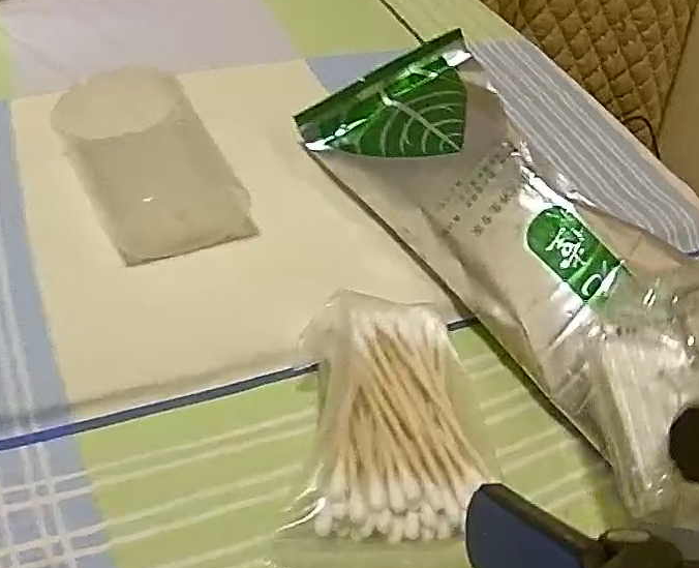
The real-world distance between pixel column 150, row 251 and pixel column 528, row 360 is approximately 13.4 cm.
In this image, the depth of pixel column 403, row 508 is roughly 20.1 cm.
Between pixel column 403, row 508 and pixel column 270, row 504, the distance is 3.7 cm.
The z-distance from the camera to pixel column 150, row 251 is 26.0 cm.
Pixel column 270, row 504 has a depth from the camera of 20.6 cm.
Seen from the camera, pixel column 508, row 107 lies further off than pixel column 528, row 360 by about 13.1 cm.
